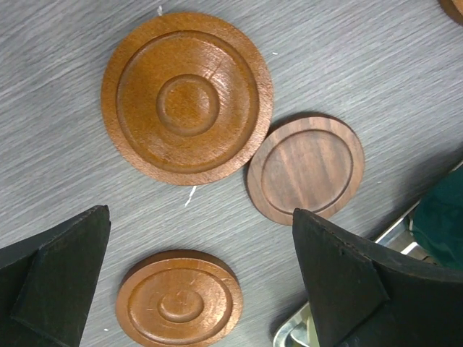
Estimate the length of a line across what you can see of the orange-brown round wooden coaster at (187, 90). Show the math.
True span ≈ 10.7 cm
Opposite edges: (101, 99), (272, 99)
Span in the image = 272 - 101 = 171 px
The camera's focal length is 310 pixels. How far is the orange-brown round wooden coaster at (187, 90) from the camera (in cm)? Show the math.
Distance = focal length · true span / span in the image = 310 · 10.7 / 171 = 19.4 cm
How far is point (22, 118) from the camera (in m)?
0.203
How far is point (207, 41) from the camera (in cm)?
18.6
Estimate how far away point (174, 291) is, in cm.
26.4
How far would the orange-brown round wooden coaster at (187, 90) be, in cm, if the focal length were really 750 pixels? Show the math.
Distance = focal length · true span / span in the image = 750 · 10.7 / 171 = 46.9 cm
